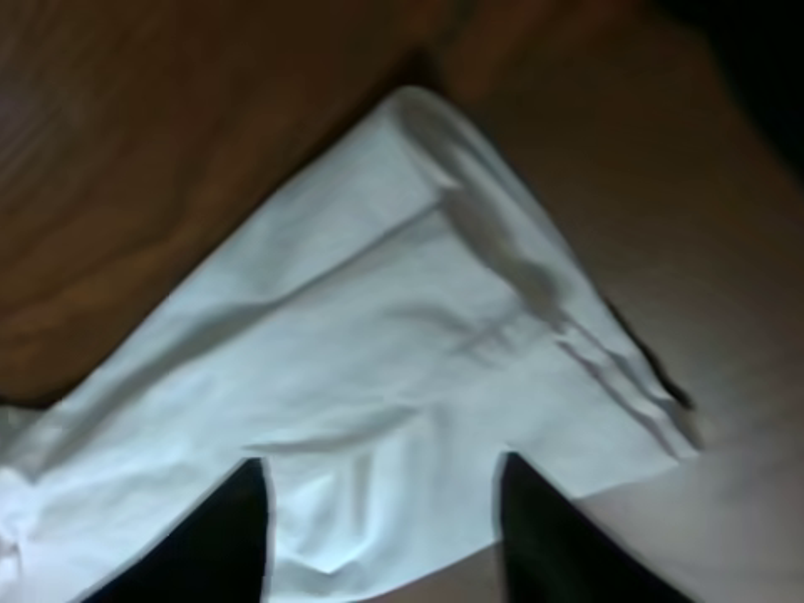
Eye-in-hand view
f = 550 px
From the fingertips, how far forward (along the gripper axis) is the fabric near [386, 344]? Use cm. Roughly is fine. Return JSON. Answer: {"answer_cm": 11}
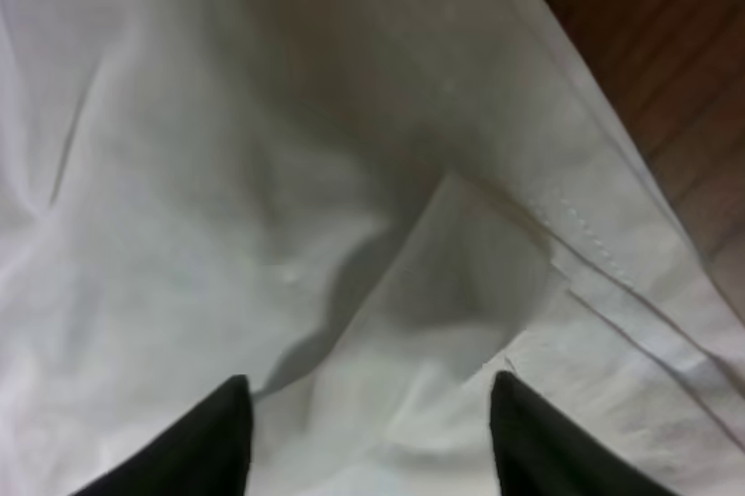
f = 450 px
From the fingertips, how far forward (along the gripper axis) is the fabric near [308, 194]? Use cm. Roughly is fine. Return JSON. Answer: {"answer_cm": 3}
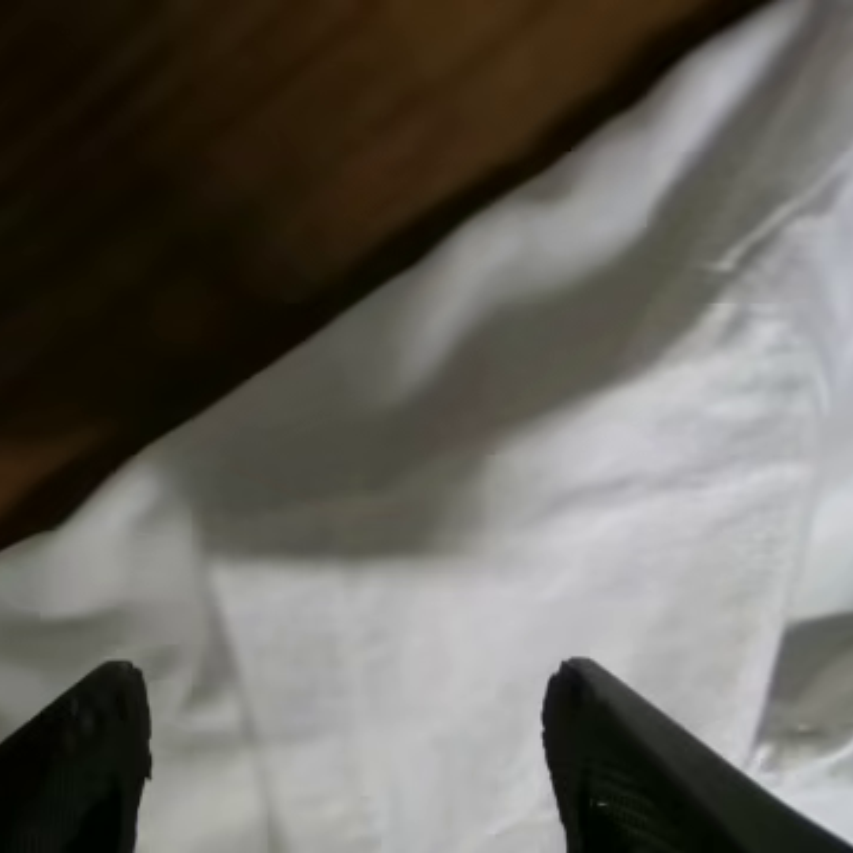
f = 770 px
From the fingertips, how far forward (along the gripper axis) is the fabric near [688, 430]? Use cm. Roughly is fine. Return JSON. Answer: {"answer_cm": 5}
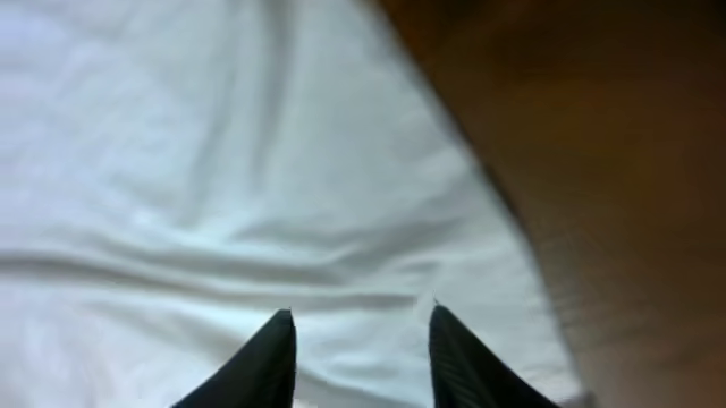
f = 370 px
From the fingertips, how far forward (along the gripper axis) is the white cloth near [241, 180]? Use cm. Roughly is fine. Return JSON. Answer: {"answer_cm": 12}
